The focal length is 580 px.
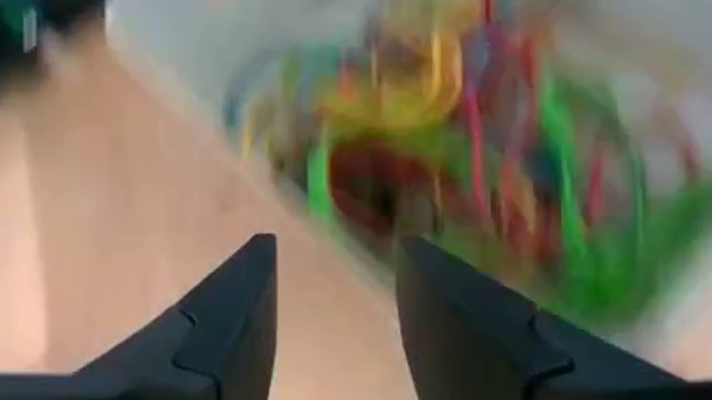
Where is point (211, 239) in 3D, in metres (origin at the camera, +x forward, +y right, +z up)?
(0.242, -0.062, -0.017)

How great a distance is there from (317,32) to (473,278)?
0.185 m

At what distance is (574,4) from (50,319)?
252 mm

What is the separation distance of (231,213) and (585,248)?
0.138 m

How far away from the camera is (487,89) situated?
0.209 metres

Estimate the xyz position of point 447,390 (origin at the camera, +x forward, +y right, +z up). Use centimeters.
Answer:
(9.5, 1.4, -3.0)

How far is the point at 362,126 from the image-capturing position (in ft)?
0.670

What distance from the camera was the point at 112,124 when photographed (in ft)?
0.956

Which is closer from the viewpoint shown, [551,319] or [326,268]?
[551,319]

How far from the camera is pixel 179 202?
25.6 cm

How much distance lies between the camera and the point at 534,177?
19.4 cm

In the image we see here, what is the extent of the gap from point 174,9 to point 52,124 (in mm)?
145

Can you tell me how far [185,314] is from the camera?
0.242 feet

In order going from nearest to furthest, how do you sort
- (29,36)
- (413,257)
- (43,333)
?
(413,257), (43,333), (29,36)

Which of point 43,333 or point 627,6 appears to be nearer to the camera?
point 627,6

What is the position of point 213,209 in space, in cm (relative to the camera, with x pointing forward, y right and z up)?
(24.9, -6.3, -0.4)

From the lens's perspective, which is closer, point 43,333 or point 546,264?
point 546,264

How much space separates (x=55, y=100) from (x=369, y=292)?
0.738 ft

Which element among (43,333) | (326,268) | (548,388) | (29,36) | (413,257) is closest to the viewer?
(548,388)

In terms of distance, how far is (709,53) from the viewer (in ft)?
0.640

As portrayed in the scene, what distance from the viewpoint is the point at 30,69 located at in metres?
0.329

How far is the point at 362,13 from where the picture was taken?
25.7 centimetres

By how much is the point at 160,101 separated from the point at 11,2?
129 millimetres
